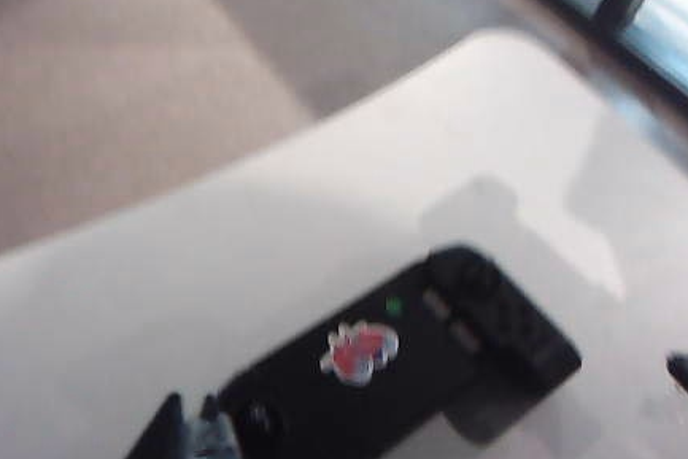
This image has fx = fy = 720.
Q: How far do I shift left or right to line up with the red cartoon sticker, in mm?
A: About 71 mm right, I think.
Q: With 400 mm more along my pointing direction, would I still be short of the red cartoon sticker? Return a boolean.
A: false
